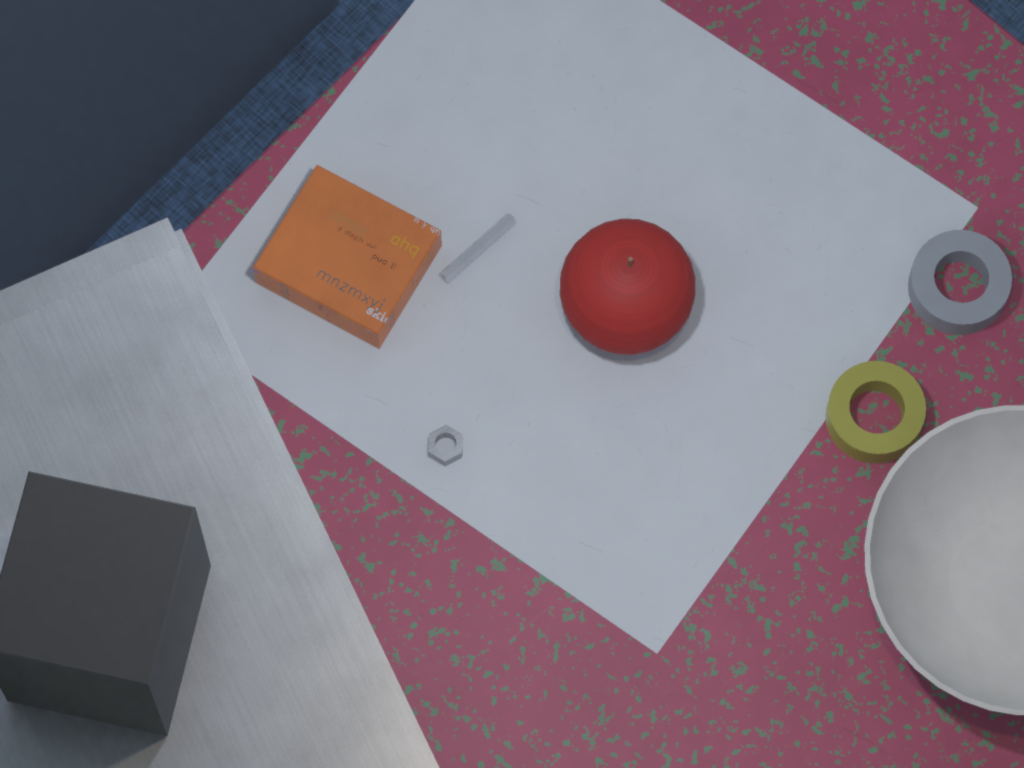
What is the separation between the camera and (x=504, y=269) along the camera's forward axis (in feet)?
7.141

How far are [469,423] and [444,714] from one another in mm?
172

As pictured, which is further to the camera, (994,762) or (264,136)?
(264,136)

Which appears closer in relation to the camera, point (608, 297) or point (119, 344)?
point (119, 344)

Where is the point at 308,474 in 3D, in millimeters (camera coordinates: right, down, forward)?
(-117, 52, 2137)

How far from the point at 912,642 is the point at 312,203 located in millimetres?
429

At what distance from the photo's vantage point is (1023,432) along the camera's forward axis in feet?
6.926

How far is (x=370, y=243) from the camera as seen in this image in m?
2.151

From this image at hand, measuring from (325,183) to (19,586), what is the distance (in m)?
0.668

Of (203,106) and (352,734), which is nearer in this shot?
(352,734)

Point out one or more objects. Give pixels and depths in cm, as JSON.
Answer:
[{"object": "box", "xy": [100, 602], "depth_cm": 153.1}, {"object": "nut", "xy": [449, 434], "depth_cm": 213.7}]

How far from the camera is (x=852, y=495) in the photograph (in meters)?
2.135

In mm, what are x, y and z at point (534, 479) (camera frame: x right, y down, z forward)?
(13, 55, 2137)

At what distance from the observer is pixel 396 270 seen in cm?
214.6

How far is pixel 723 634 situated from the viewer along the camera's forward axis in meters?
2.109

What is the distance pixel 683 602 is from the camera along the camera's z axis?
2.115 m

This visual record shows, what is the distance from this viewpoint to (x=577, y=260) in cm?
211.4
